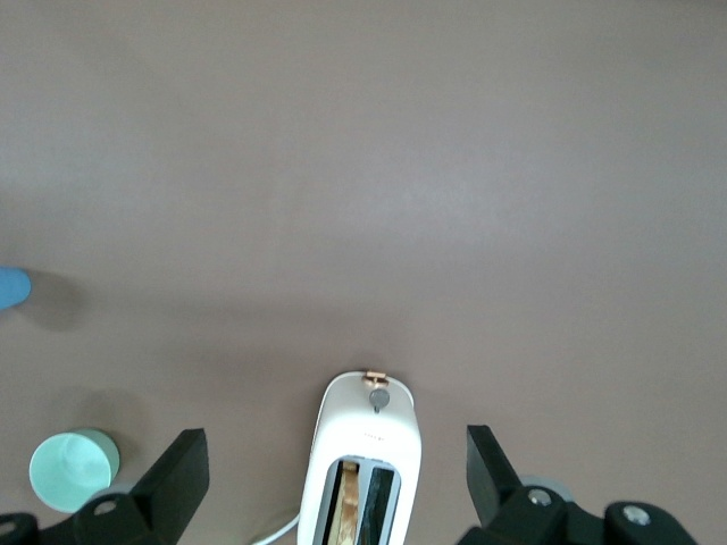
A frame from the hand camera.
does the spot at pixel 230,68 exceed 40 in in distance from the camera No
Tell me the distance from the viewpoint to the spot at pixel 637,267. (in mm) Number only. 645
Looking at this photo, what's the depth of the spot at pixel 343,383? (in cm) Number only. 62.9
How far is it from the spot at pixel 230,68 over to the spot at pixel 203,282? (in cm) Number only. 31.3
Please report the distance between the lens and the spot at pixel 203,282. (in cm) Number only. 65.8
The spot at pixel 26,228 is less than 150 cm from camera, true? Yes
